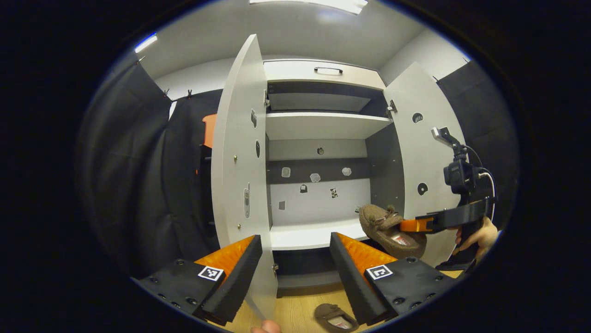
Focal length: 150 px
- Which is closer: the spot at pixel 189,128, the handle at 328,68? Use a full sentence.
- In this photo, of the spot at pixel 189,128 and the handle at 328,68, the one closer to the camera is the handle at 328,68.
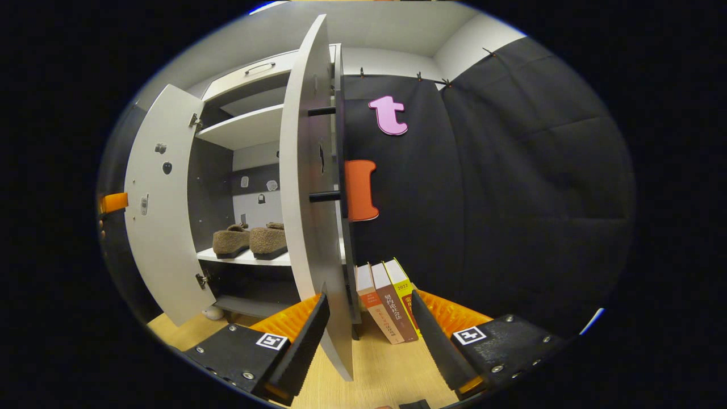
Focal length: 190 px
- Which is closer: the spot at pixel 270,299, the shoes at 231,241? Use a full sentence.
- In this photo, of the spot at pixel 270,299 and the shoes at 231,241, the one closer to the camera is the shoes at 231,241.
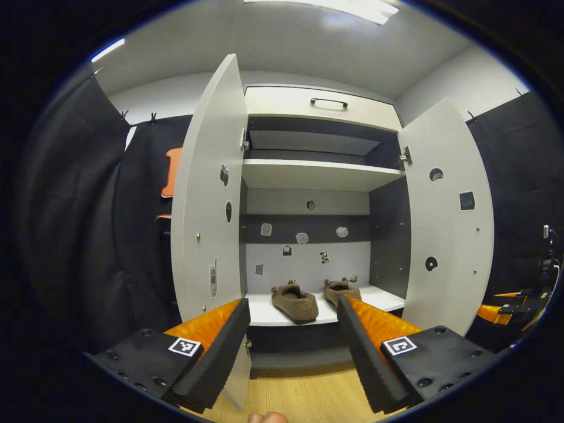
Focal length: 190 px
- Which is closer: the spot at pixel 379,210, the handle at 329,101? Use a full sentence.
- In this photo, of the spot at pixel 379,210 and the handle at 329,101, the one closer to the camera is the handle at 329,101.
